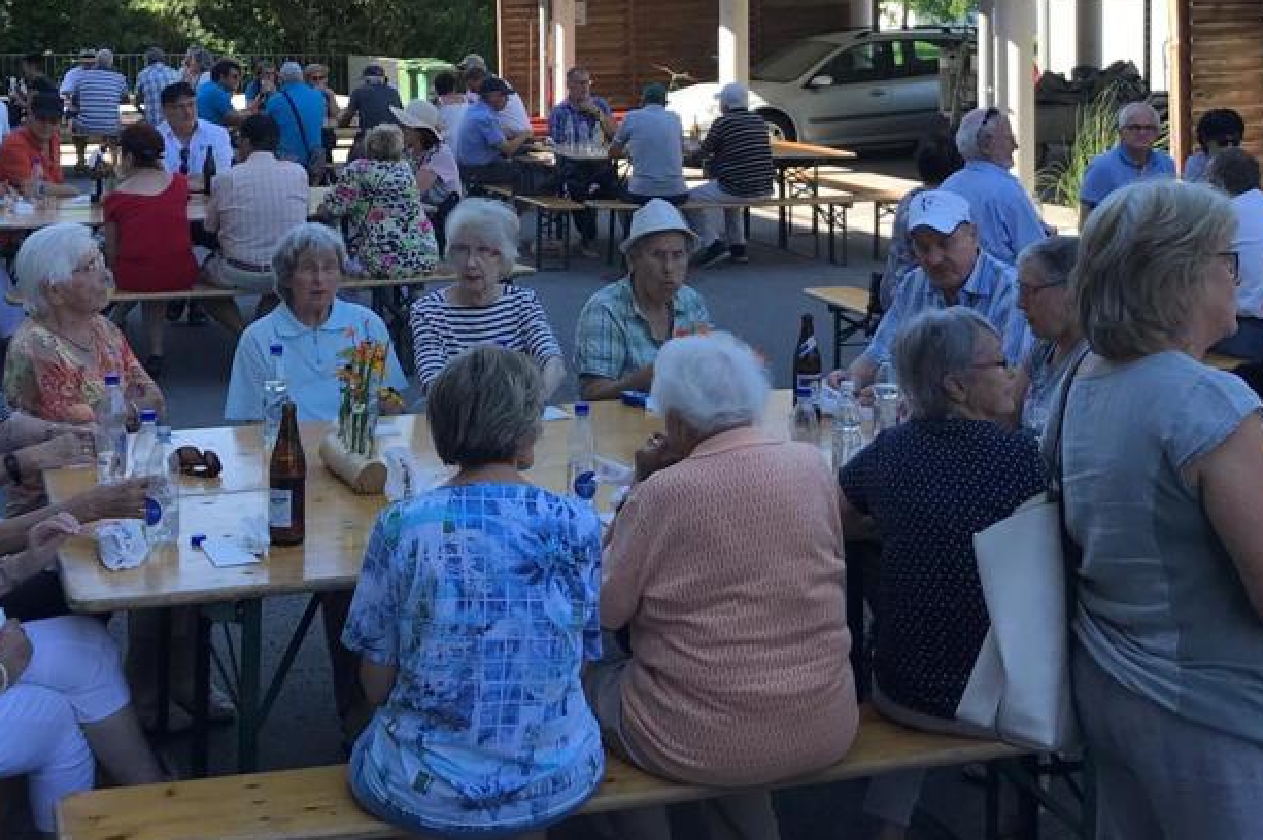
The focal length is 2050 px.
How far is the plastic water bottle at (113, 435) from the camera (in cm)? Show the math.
Endpoints: (110, 373), (112, 484)
Actual size ~ 27.0 cm
Size in pixels = sqrt((112 - 110)**2 + (484 - 373)**2) = 111 px
Distance from the camera = focal length * actual size / size in pixels = 2050 * 27.0 / 111 = 498.6 cm
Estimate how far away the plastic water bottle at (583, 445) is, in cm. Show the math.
Endpoints: (583, 401), (583, 499)
Actual size ~ 24.3 cm
Size in pixels = 499 - 401 = 98 px
Distance from the camera = focal length * actual size / size in pixels = 2050 * 24.3 / 98 = 508.3 cm
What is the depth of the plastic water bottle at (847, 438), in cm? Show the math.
Endpoints: (866, 406), (836, 467)
Actual size ~ 17.3 cm
Size in pixels = sqrt((866 - 836)**2 + (467 - 406)**2) = 68 px
Distance from the camera = focal length * actual size / size in pixels = 2050 * 17.3 / 68 = 521.5 cm
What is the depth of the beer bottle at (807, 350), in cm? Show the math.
Endpoints: (806, 312), (806, 397)
Actual size ~ 24.4 cm
Size in pixels = 397 - 312 = 85 px
Distance from the camera = focal length * actual size / size in pixels = 2050 * 24.4 / 85 = 588.5 cm
